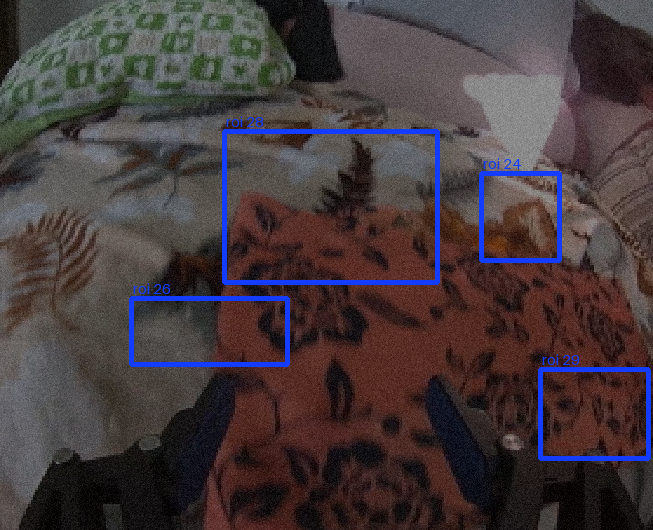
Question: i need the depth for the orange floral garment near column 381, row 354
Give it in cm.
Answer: Approximately 17.9 cm.

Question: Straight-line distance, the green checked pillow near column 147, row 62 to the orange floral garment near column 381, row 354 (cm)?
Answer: Approximately 44.3 cm.

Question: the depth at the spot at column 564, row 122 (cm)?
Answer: Approximately 56.1 cm.

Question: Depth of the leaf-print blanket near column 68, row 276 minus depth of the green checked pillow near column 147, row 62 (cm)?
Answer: Approximately -11.9 cm.

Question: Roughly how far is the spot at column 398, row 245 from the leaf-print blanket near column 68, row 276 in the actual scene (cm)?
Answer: Approximately 27.4 cm.

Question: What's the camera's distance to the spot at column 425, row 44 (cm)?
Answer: Approximately 50.1 cm.

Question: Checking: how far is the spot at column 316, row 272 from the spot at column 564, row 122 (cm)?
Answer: Approximately 77.1 cm.

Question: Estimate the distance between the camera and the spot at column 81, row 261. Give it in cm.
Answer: Approximately 20.4 cm.

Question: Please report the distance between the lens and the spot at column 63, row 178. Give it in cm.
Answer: Approximately 27.7 cm.

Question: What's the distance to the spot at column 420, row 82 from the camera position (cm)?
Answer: Approximately 51.5 cm.

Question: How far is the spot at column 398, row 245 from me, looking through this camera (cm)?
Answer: Approximately 26.2 cm.

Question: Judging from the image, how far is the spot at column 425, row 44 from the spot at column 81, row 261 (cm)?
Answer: Approximately 65.4 cm.

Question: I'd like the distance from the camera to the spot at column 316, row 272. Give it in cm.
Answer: Approximately 21.1 cm.

